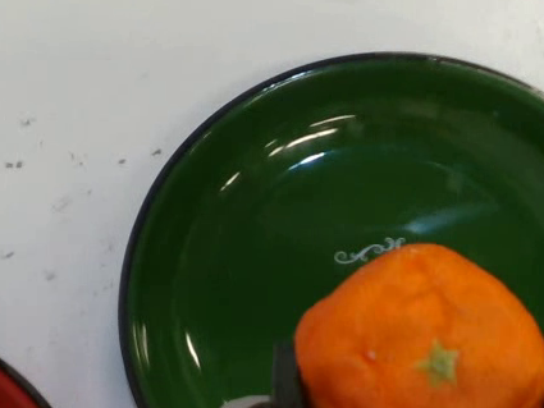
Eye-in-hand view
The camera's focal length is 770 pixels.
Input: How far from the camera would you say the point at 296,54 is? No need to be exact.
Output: I'd estimate 41 cm.
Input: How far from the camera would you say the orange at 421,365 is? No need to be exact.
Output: I'd estimate 15 cm.
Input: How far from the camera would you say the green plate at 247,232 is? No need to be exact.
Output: I'd estimate 36 cm.
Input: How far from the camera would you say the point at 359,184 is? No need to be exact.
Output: I'd estimate 37 cm.
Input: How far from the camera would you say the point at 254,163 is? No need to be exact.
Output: I'd estimate 37 cm.
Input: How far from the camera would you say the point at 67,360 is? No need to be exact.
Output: I'd estimate 35 cm.
